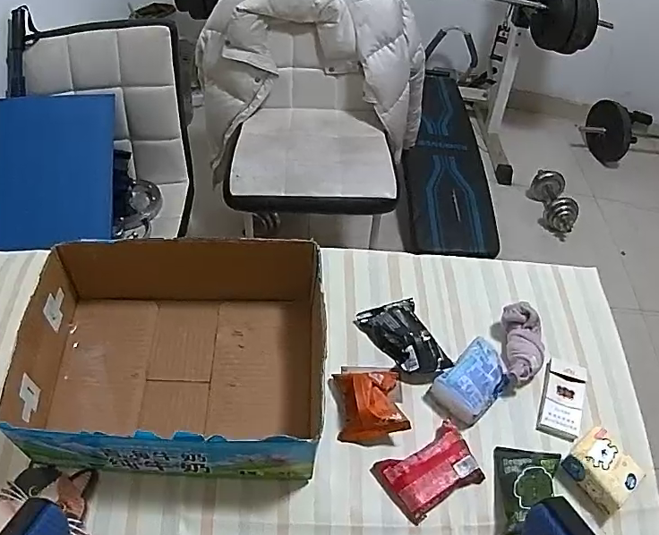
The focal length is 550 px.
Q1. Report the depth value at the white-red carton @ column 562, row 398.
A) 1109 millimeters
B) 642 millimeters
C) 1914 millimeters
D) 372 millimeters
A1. B)

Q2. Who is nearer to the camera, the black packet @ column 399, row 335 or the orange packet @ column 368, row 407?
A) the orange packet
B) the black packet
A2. A)

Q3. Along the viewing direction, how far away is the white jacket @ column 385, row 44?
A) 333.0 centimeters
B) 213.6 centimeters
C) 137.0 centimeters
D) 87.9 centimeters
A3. C)

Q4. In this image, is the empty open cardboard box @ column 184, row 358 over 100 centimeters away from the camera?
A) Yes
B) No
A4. B)

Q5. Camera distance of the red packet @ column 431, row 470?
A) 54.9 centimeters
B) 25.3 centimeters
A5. A)

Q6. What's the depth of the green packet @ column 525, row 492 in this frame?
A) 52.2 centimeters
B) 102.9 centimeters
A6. A)

